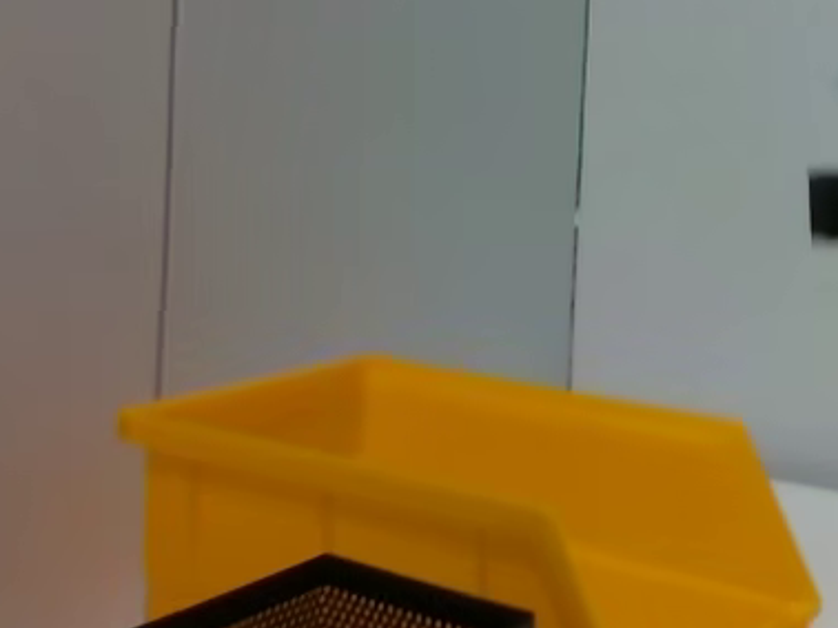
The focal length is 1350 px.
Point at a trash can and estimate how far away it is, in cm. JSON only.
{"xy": [561, 478], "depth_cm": 55.0}
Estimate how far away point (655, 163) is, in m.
0.950
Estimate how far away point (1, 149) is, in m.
0.522
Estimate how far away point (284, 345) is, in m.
0.680
